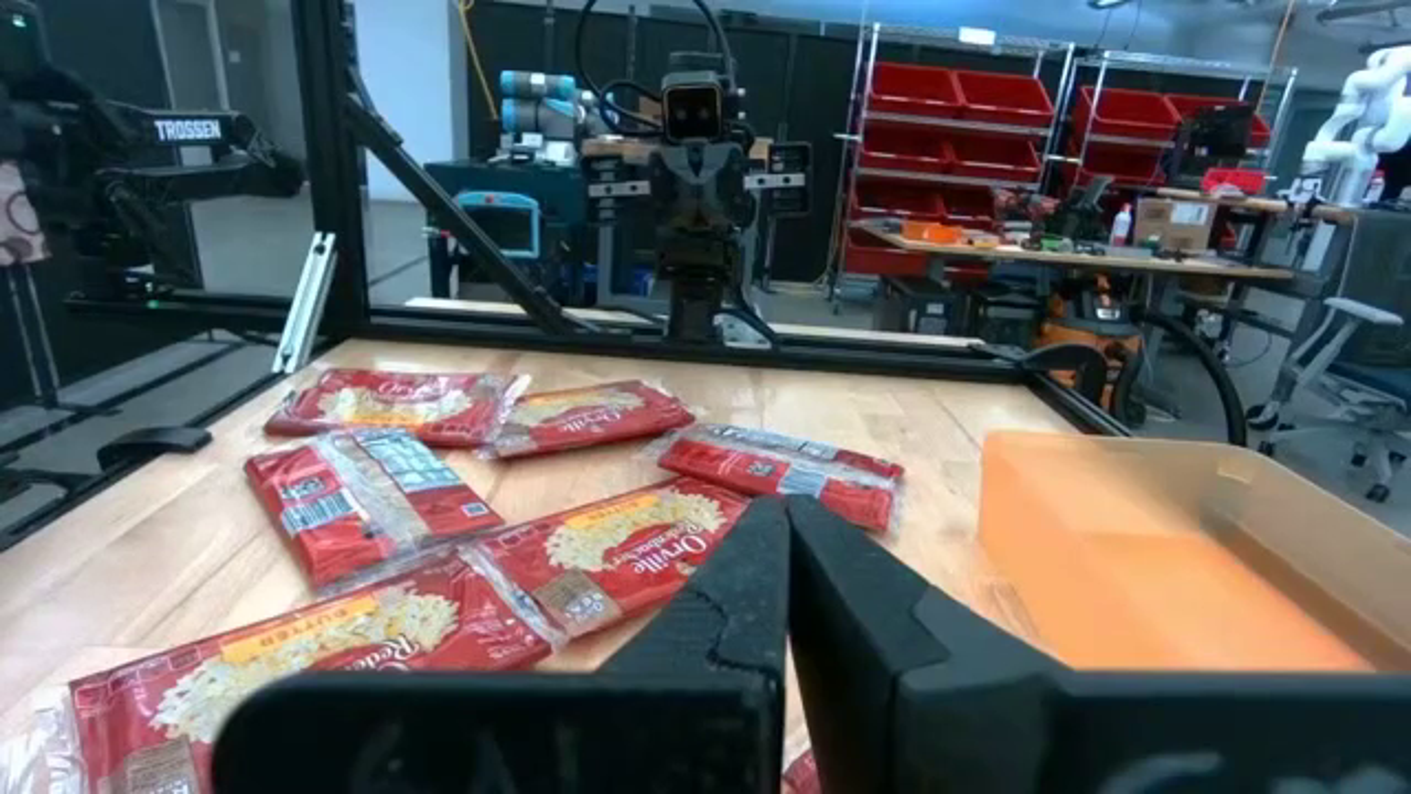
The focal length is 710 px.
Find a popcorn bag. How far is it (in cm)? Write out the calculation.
Pixel: (444, 406)
Opposite edges: (284, 404), (506, 411)
Apparent size = sqrt((506 - 284)^2 + (411 - 404)^2) = 222 px
Physical size ≈ 16.7 cm
Depth = focal length * physical size / apparent size = 710 * 16.7 / 222 = 53.4 cm
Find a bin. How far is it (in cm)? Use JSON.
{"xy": [1187, 563], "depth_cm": 45.1}
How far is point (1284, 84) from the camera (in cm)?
409.2
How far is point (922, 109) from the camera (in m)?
3.876
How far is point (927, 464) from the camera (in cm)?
56.8
